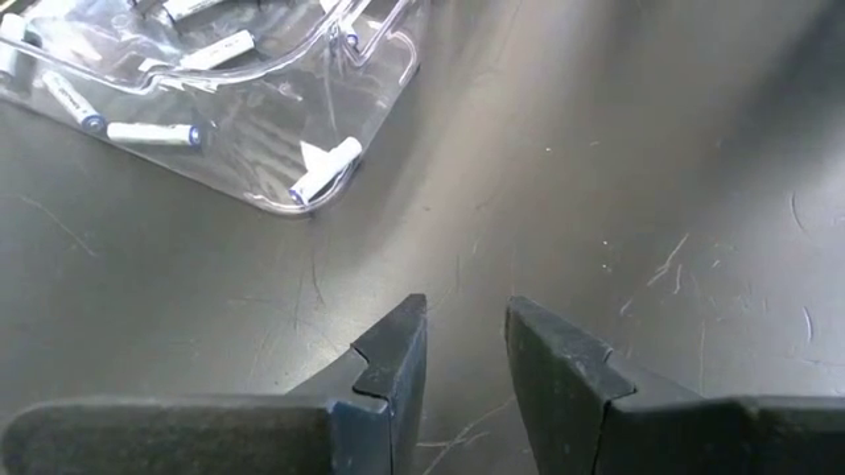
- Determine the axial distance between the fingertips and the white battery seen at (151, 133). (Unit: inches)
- about 5.2 in
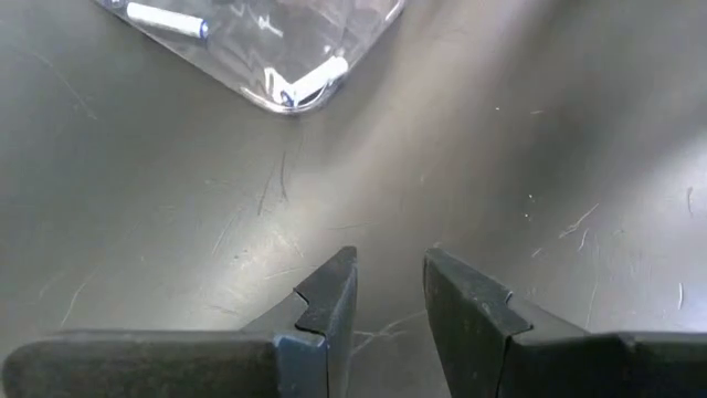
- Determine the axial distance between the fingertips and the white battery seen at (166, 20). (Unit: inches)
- about 5.4 in
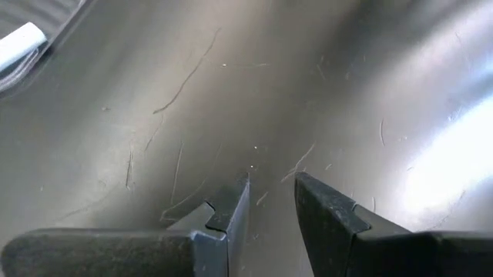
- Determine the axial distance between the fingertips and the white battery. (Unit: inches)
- about 1.9 in
